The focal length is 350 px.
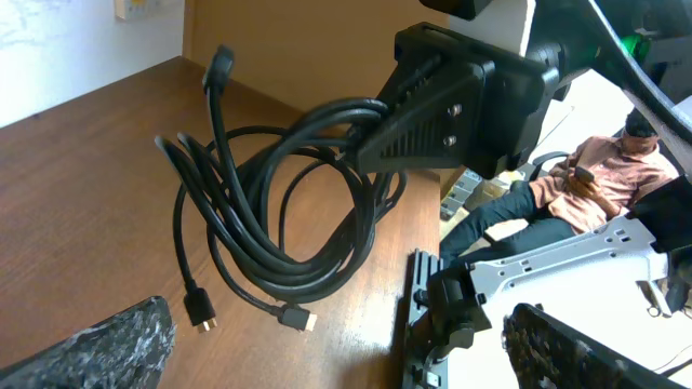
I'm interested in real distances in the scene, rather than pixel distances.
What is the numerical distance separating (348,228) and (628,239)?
0.354 meters

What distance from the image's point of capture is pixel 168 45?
0.895 m

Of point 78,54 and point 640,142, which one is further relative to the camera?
point 640,142

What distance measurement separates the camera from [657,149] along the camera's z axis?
1624mm

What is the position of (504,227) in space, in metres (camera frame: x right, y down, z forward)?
(0.814, 0.166, 1.805)

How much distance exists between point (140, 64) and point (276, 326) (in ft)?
2.342

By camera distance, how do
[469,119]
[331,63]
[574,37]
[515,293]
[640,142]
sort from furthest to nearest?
1. [640,142]
2. [331,63]
3. [515,293]
4. [574,37]
5. [469,119]

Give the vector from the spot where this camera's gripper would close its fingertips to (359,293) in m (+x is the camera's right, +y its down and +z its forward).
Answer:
(0.023, 0.132, 0.497)

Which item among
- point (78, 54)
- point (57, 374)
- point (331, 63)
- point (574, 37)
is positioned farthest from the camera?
point (331, 63)

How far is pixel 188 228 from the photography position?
0.564 m

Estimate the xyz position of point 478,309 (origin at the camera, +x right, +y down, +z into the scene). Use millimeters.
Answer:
(163, 141, 431)

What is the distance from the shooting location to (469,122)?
7.93 inches

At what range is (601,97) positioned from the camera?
2.137 meters

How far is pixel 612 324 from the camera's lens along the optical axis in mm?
1984

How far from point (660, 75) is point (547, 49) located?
8.8 centimetres

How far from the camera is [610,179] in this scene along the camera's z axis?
5.523 feet

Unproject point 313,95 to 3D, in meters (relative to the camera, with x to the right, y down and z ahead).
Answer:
(-0.091, -0.270, 0.952)

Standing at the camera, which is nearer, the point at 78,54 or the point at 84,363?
the point at 84,363

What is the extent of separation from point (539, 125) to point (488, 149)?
0.030 m

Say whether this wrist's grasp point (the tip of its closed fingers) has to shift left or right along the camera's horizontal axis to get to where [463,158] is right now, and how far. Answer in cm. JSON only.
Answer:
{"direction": "right", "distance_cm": 7.4}

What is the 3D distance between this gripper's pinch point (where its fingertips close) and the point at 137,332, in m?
0.049

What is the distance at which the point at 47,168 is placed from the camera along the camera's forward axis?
0.550 meters

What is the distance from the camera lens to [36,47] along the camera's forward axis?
1.892 ft

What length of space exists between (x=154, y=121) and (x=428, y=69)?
2.291 feet

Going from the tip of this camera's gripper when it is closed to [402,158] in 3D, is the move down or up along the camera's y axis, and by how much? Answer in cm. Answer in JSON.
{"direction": "up", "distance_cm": 5.5}

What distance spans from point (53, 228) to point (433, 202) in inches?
29.17
